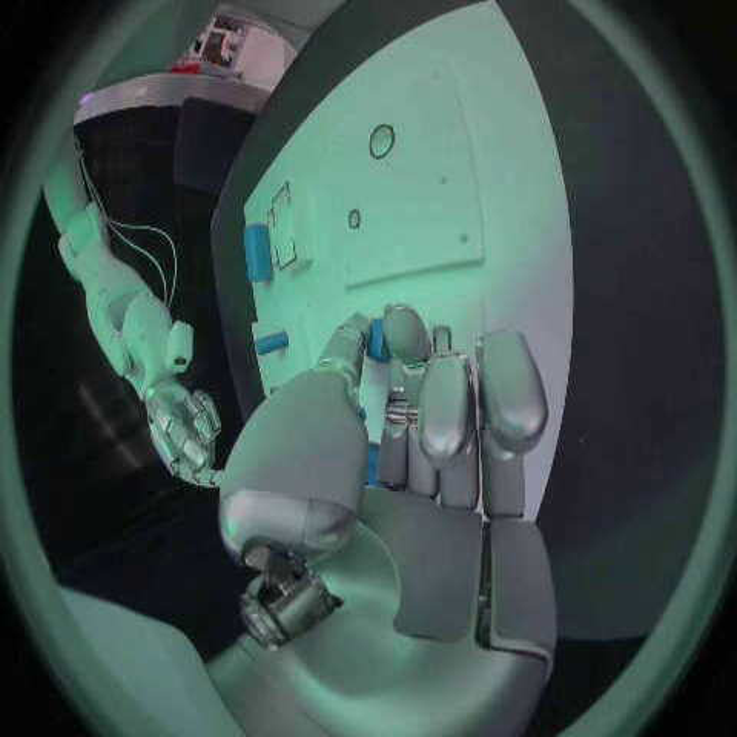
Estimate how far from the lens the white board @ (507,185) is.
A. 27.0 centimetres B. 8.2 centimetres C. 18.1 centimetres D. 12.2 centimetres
B.

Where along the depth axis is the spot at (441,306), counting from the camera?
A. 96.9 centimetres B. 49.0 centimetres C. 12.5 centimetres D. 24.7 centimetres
C.

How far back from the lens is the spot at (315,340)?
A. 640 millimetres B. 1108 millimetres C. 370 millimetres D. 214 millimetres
D.

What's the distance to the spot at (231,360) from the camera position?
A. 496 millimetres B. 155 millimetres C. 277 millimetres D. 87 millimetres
A.

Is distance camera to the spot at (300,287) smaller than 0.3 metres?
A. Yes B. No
A.

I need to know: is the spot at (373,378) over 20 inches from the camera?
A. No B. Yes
A.

